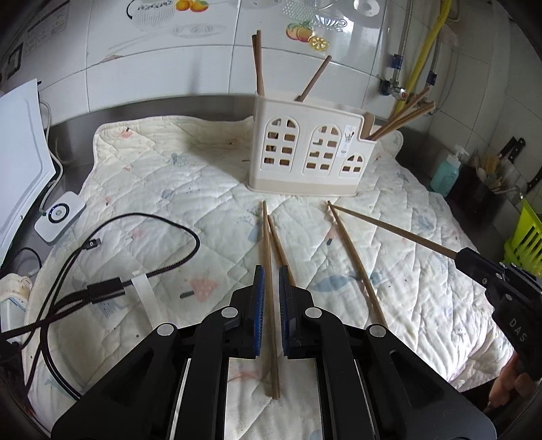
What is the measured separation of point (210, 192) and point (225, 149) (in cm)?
15.0

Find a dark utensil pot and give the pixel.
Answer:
(488,190)

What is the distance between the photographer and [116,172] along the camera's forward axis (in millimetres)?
303

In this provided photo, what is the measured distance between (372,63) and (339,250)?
1.514ft

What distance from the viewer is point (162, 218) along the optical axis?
243 mm

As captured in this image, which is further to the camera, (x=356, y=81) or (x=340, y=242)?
(x=356, y=81)

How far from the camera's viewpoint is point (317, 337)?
67mm

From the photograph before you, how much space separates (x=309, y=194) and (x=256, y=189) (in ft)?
0.275

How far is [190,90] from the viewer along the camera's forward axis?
13.37 inches

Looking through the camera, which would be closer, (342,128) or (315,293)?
(315,293)

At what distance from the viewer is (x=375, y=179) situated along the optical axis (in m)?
0.414

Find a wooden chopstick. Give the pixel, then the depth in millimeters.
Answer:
(268, 257), 224 millimeters

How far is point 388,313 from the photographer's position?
0.189 m

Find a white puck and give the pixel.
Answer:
(59,215)

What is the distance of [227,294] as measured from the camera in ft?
0.613

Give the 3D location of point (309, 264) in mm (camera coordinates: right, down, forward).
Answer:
(41, 51, 229)

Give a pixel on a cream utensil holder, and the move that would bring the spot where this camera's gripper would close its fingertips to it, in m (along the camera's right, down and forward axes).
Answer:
[310,157], offset (0.053, -0.121, 0.153)

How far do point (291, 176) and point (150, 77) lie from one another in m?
0.350

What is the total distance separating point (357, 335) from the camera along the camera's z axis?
0.066 meters

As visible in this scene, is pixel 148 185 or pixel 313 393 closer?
pixel 313 393

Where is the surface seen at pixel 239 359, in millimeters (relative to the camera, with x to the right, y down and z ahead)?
(-28, 117, 144)
